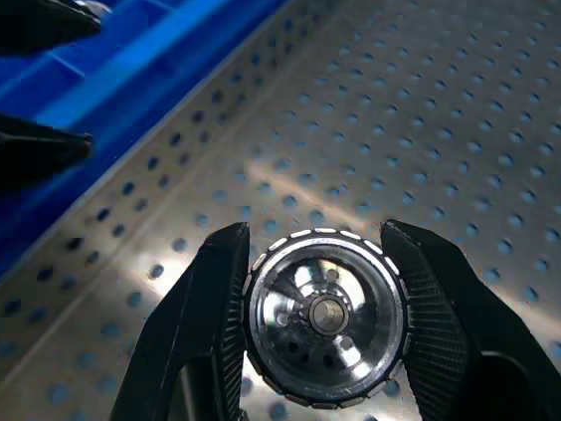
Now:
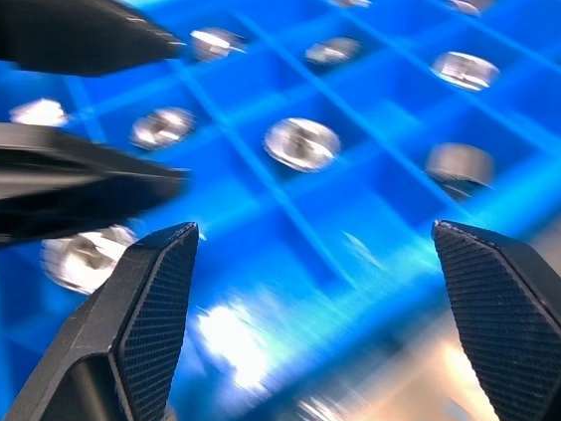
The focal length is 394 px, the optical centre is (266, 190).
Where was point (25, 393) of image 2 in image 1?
on the gripper
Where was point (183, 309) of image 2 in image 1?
on the gripper
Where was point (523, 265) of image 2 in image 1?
on the gripper
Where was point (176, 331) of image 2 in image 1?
on the gripper
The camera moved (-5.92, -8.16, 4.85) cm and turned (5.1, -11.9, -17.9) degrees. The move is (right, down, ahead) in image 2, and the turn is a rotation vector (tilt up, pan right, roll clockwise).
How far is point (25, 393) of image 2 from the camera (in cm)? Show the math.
Match in image 1: it moves with the camera, so can't triangulate
Depth ≈ 5.7 cm
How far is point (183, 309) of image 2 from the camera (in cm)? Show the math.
Match in image 1: it moves with the camera, so can't triangulate
Depth ≈ 9.0 cm
